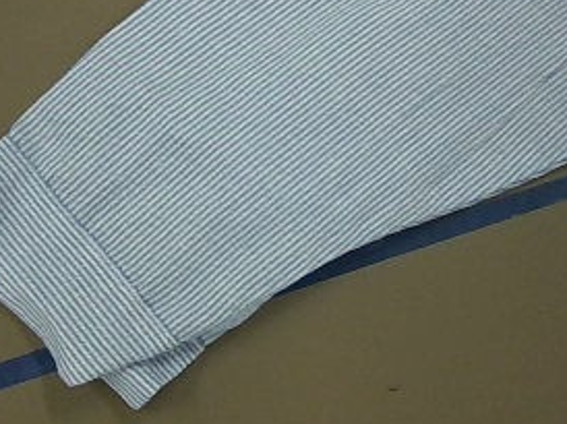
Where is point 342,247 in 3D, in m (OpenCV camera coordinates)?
(0.024, 0.014, 0.390)

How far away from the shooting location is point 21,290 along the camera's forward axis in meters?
0.37

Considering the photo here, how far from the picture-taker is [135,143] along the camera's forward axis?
381 millimetres

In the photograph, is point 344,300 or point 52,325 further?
point 344,300

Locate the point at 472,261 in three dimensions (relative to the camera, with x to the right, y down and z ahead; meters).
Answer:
(0.080, 0.021, 0.408)

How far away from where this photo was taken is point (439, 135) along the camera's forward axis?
1.329 feet

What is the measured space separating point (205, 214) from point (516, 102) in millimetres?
143

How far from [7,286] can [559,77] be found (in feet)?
0.81

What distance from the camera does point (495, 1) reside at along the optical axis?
416 mm

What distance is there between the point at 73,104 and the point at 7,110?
0.03m

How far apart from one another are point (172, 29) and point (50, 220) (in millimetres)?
91

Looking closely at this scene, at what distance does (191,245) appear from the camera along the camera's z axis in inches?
14.92

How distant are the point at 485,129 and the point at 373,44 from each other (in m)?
0.06

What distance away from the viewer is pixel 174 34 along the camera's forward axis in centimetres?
39.1

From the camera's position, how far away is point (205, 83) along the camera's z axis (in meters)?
0.39

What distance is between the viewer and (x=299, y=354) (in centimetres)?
39.3

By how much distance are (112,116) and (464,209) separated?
0.15 metres

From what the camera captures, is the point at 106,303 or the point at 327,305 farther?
the point at 327,305

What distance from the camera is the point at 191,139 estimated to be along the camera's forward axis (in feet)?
1.26

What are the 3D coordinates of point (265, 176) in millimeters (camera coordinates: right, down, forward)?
(-7, -14, 387)
